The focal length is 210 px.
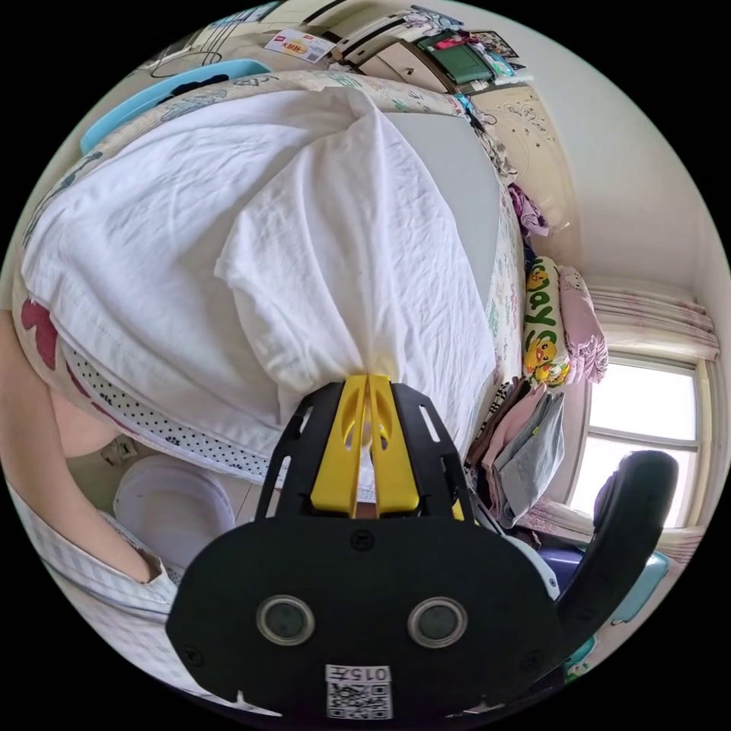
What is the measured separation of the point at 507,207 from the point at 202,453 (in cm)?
169.1

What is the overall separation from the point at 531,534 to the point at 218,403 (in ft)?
5.22

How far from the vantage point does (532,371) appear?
45.87 inches

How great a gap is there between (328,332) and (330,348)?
0.039ft

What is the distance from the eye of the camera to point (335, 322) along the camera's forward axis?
6.15 inches

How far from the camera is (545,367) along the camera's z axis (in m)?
1.06

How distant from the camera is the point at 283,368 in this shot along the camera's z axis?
124 millimetres

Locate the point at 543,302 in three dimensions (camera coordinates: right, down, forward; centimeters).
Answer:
(115.9, -46.4, 108.5)

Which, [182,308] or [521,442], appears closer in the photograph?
[182,308]

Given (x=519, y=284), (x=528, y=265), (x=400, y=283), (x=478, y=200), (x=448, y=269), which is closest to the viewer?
(x=400, y=283)

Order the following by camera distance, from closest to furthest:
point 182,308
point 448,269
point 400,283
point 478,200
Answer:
point 182,308 → point 400,283 → point 448,269 → point 478,200

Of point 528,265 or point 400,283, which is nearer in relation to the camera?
point 400,283

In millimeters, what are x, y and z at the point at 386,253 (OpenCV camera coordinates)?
(17, -108, 175)

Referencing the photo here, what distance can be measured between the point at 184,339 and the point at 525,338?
61.09 inches

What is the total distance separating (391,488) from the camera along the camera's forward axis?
65 mm

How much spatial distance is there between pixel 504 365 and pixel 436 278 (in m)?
0.61

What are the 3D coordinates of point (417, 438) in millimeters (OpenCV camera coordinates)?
(20, 27, 83)

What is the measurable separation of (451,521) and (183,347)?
144 mm

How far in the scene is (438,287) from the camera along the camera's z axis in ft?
0.84

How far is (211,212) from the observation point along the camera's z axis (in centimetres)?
8.9

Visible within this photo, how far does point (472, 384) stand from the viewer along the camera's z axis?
391 mm

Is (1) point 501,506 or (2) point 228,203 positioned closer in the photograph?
(2) point 228,203

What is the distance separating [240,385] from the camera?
0.402 feet
